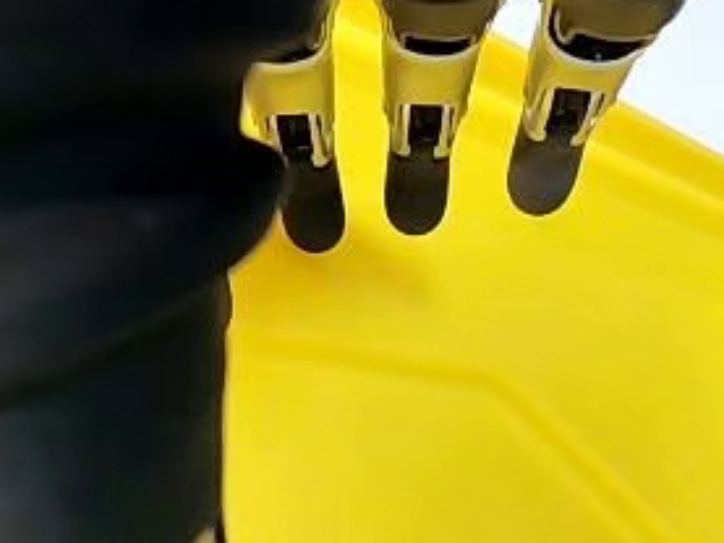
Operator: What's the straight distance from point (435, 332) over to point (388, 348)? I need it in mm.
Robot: 17mm
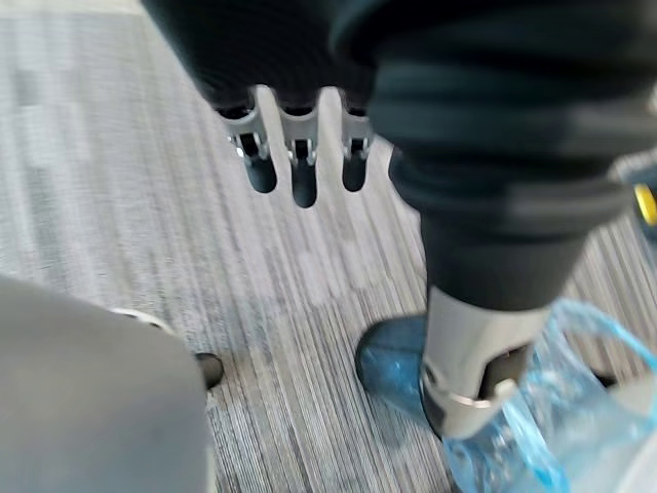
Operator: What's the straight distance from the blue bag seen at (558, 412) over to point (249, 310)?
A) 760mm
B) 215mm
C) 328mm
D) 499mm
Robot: D
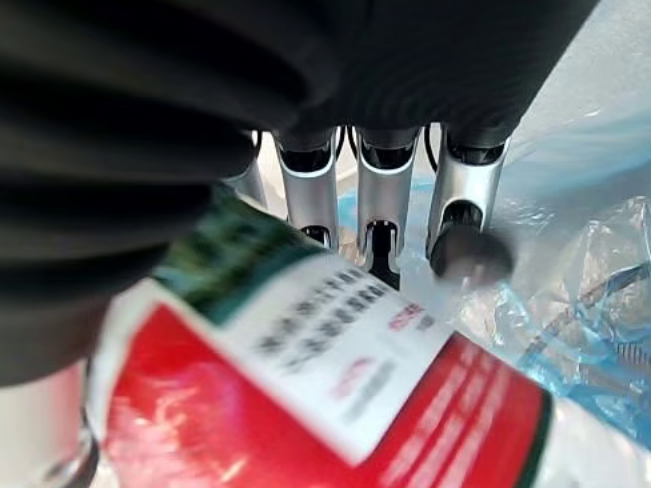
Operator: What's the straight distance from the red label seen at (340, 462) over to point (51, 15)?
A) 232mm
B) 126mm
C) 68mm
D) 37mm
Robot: C
